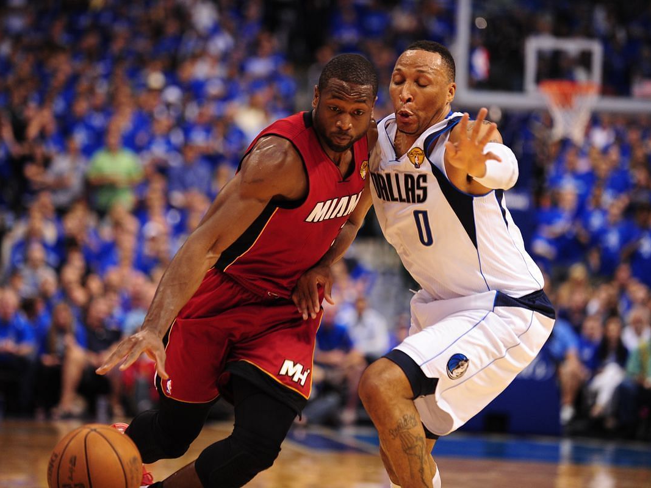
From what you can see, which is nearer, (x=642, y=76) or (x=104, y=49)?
(x=642, y=76)

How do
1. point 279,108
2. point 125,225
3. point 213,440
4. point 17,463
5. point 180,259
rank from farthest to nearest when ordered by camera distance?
point 279,108
point 125,225
point 213,440
point 17,463
point 180,259

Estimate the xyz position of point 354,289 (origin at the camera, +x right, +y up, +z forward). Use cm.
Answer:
(39, -61, 1237)

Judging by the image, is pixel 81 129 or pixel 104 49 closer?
pixel 81 129

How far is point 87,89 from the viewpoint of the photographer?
14681 millimetres

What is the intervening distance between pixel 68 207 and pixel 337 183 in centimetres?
922

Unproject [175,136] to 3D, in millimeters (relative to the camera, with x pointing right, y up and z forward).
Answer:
(-2331, 1672, 14438)

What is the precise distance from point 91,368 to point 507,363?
7369 millimetres

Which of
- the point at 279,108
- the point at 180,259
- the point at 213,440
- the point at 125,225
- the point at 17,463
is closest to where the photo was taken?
the point at 180,259

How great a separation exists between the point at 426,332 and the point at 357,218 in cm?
102

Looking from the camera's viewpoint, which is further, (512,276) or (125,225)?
(125,225)

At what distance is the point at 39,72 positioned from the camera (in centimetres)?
1539

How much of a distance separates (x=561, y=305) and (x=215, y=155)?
558cm

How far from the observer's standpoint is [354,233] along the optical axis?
5.18 metres

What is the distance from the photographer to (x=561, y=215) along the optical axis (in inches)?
564

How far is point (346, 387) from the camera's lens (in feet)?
37.3

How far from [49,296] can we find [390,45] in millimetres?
9573

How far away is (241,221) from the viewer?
13.8 feet

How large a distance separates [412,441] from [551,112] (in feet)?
31.9

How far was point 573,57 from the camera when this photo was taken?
42.2 feet

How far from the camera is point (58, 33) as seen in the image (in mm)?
16408

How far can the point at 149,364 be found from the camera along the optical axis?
10.9 metres

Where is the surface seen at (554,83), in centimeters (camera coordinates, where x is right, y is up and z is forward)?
(314, 221, 1277)
